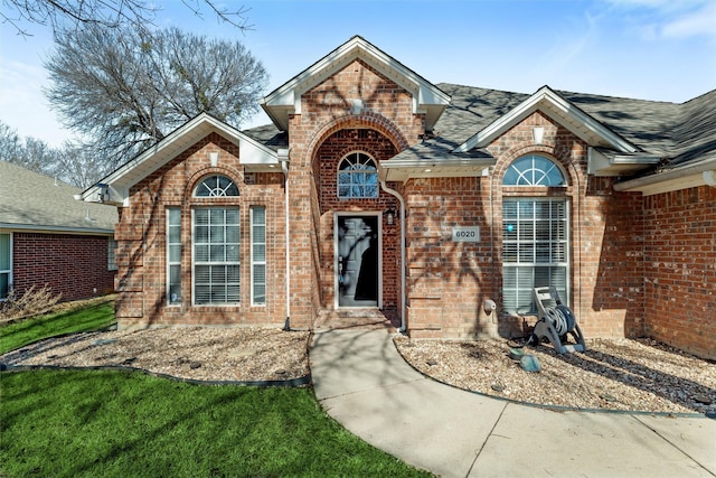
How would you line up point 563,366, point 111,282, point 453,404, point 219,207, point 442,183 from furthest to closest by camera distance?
1. point 111,282
2. point 219,207
3. point 442,183
4. point 563,366
5. point 453,404

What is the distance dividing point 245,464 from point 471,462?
194cm

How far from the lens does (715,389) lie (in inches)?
164

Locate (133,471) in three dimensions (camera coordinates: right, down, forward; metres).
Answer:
(-1.89, 1.96, 2.77)

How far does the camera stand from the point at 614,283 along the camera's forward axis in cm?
618

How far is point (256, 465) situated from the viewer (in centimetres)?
281

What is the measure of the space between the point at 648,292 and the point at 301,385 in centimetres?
646

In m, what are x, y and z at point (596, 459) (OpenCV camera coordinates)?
(2.08, 1.92, 2.87)

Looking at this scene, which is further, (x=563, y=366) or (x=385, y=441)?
(x=563, y=366)

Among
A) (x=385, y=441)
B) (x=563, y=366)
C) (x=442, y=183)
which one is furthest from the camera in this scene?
(x=442, y=183)

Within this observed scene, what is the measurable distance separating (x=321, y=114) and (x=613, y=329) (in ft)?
23.3

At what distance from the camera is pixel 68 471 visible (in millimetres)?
2785

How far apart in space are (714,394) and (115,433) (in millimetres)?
6798

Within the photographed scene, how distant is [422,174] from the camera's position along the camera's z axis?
606 cm

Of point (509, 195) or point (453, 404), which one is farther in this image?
point (509, 195)

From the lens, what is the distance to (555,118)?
6.09 meters

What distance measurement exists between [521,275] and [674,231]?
2.47m

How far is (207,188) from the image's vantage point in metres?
7.30

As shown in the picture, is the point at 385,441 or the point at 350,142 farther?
the point at 350,142

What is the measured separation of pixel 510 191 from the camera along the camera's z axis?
6.22 meters

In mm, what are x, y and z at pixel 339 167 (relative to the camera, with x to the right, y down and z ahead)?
(-472, -1830, 8422)

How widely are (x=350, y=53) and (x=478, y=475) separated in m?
7.07

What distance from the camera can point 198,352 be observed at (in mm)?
5621
